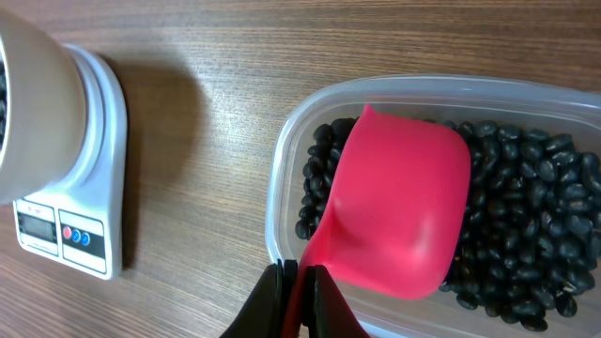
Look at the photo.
1. What's the distance from the claw tips to the scoop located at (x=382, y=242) in cm?
About 4.6 centimetres straight-line.
2. What's the distance from the claw tips to the white scale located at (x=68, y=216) in cm?
About 30.7 centimetres straight-line.
